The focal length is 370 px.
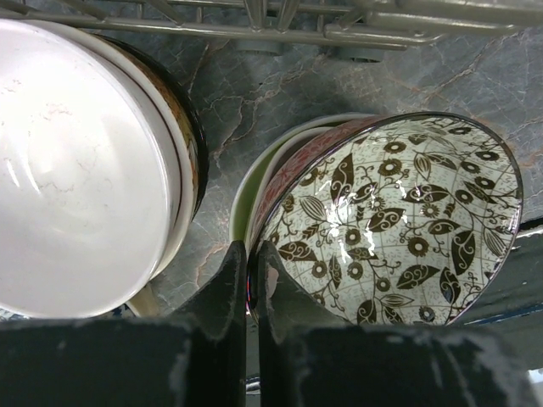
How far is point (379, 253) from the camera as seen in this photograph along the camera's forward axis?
19.5 cm

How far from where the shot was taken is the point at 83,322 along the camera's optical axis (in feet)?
0.109

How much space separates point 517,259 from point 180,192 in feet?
0.770

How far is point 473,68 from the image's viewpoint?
0.703ft

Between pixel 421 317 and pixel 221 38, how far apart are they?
0.184 metres

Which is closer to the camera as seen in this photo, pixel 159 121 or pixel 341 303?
pixel 159 121

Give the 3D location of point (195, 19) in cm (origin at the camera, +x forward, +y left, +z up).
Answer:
(20.6, 4.3, 10.4)

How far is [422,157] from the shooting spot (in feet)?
0.552

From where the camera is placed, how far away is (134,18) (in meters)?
0.204

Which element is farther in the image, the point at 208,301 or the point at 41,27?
the point at 41,27

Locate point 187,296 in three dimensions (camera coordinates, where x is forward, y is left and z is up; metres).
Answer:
(0.263, 0.061, -0.067)

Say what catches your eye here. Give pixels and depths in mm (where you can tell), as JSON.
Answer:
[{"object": "lime green bowl", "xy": [242, 211]}, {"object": "black-and-white leaf-patterned bowl", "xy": [400, 220], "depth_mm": 189}, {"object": "plain white bowl", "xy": [29, 161], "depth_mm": 167}]

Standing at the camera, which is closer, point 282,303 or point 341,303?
point 282,303

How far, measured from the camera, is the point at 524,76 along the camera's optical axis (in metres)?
0.216

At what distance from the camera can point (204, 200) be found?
9.46 inches

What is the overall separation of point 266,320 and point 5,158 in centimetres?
15.7

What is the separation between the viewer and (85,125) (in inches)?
6.31

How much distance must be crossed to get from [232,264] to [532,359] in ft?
0.903
